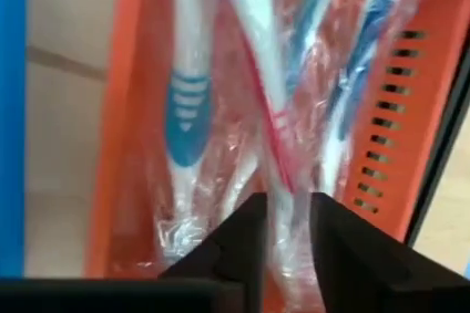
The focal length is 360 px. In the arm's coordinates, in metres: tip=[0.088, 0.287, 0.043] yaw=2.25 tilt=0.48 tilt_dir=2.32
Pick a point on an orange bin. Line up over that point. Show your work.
Orange bin: at (436, 23)
Going straight down, the gripper lands at: (275, 195)
Offset right in the image ≈ 0.060 m
Offset up in the image ≈ 0.053 m
Image right, in the arm's axes = (cos(yaw), sin(yaw)) = (cos(2.25), sin(2.25)) = (-0.628, 0.778)
Image up, in the arm's axes = (-sin(yaw), cos(yaw)) = (-0.778, -0.628)
Move = offset right × image right + offset up × image up = 0.060 × (-0.628, 0.778) + 0.053 × (-0.778, -0.628) = (-0.079, 0.013) m
New position = tip + move = (0.088, 0.287) + (-0.079, 0.013) = (0.009, 0.300) m
Distance to move = √((-0.079)² + 0.013²) = 0.080 m
Already lined up (within 0.02 m)? 0.080 ≥ 0.02, so no
